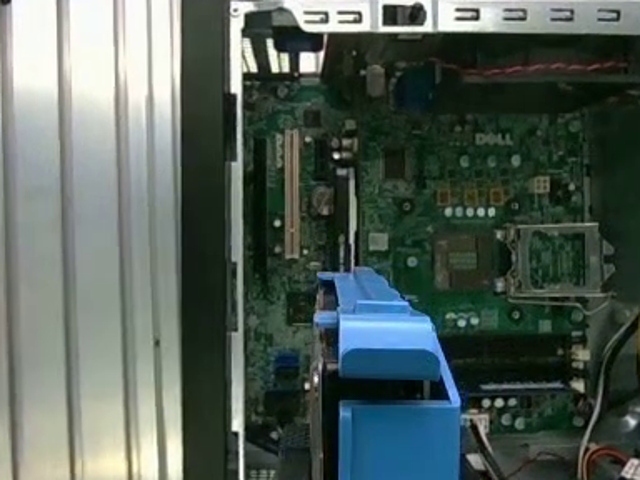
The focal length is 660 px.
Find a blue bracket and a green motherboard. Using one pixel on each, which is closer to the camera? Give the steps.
Blue bracket: pixel (400, 444), depth ≈ 11.1 cm
Green motherboard: pixel (467, 205), depth ≈ 44.9 cm
Depths: 11.1 < 44.9
Closer: blue bracket
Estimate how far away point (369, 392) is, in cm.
11.5
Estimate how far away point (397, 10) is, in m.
0.299
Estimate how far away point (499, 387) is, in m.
0.436
